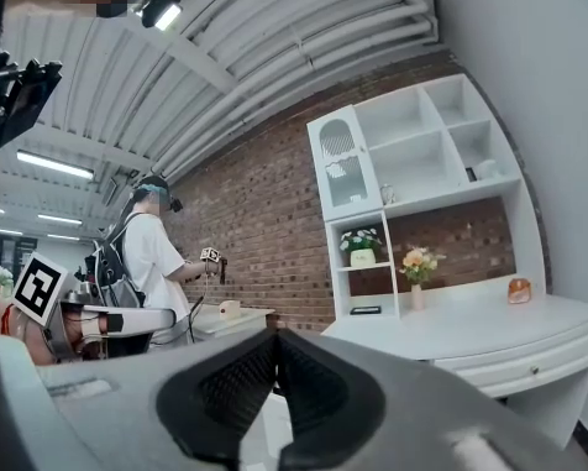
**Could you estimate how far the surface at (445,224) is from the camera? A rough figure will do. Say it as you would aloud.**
ninety-three centimetres

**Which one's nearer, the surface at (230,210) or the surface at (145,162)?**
the surface at (230,210)

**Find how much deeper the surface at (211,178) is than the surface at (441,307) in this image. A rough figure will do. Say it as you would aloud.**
one hundred twenty-seven centimetres

